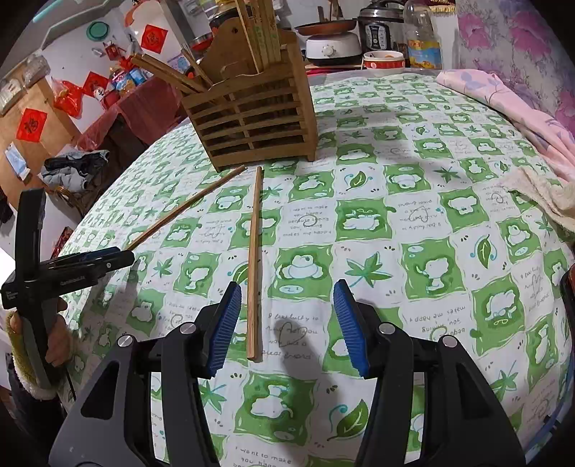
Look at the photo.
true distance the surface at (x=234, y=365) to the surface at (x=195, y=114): 266 millimetres
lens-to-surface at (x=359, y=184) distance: 193 millimetres
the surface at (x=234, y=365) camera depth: 119 millimetres
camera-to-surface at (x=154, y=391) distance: 110 millimetres
